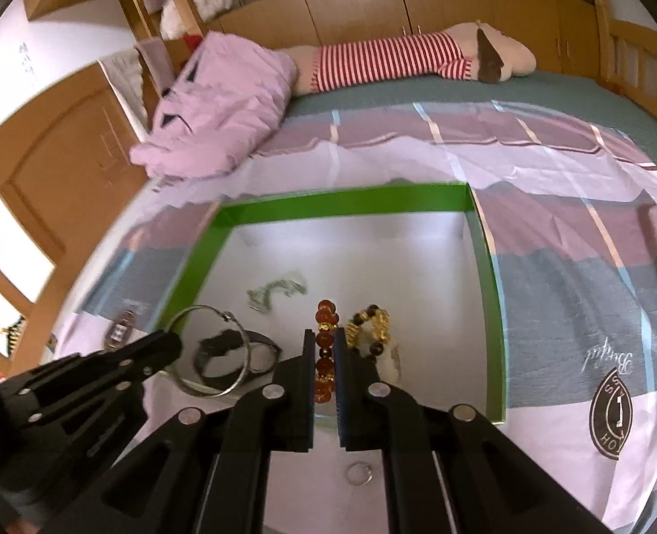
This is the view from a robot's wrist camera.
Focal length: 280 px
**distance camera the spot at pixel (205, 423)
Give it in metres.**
0.063 metres

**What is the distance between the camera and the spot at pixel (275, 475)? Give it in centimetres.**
17.4 centimetres

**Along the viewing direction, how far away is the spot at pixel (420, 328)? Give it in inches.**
9.0 inches

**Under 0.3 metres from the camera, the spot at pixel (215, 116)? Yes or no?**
No

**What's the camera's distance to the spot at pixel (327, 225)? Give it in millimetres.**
305 millimetres

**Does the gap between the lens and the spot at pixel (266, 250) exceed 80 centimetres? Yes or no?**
No

